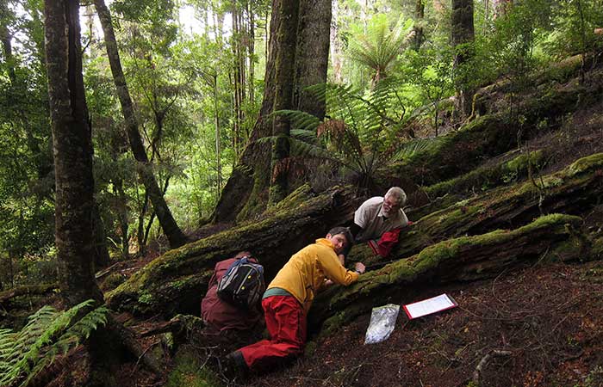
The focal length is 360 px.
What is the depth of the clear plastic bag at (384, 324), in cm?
299.6
